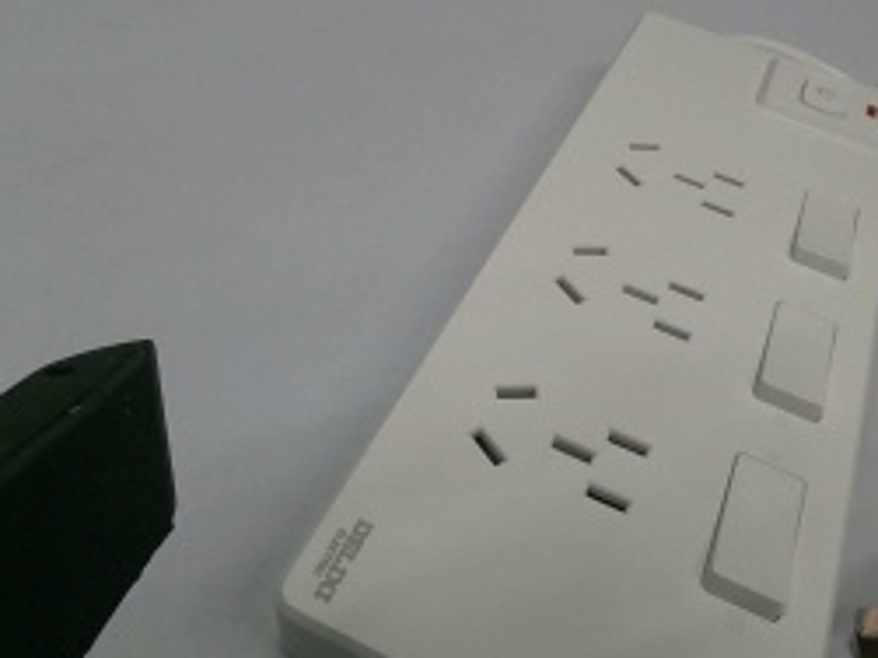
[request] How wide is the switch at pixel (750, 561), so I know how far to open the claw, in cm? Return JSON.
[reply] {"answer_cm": 1.4}
